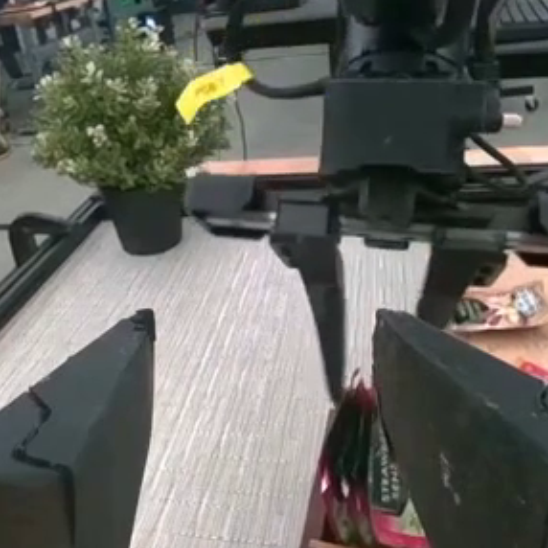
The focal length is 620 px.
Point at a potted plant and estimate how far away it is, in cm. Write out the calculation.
Location: (115, 140)
Edge pixels: (81, 181), (194, 69)
Size in the image = √((194 - 81)² + (181 - 69)²) = 159 px
Real size ≈ 14.3 cm
Distance = focal length × real size / size in the image = 620 × 14.3 / 159 = 55.8 cm
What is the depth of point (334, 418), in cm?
26.1
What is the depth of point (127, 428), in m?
0.084
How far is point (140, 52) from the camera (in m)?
0.543
